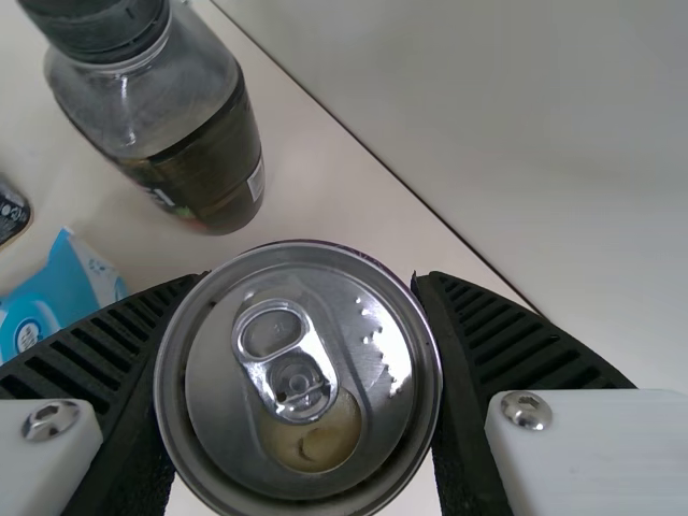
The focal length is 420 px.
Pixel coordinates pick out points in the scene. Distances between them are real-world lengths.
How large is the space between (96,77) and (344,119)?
176 mm

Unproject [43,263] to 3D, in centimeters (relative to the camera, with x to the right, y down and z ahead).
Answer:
(-18.8, 0.4, 26.0)

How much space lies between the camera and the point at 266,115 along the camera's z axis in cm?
29.0

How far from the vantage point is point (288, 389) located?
0.258 feet

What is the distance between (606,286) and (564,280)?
2.3 centimetres

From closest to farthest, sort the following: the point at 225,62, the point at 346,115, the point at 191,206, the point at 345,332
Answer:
the point at 345,332
the point at 225,62
the point at 191,206
the point at 346,115

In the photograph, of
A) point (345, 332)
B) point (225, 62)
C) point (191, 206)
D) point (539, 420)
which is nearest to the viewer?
point (539, 420)

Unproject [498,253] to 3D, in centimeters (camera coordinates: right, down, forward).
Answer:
(9.8, -0.3, 27.0)

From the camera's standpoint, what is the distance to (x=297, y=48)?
0.295 meters

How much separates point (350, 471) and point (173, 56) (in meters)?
0.141

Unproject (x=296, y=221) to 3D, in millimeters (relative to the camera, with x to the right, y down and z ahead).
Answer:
(-31, -23, 273)

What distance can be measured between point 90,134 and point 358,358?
13.7cm

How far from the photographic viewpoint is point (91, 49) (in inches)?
5.06

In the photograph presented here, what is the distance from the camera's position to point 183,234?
268mm

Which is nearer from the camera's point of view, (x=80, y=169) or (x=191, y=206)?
(x=191, y=206)

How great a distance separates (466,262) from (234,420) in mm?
216

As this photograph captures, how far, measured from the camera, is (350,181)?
28.1 centimetres

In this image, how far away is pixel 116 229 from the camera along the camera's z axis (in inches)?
10.52

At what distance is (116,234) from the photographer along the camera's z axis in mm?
266

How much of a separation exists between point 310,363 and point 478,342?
0.036 m

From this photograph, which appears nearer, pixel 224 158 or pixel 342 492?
pixel 342 492

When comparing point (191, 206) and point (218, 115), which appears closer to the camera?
point (218, 115)

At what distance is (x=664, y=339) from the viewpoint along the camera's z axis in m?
0.245
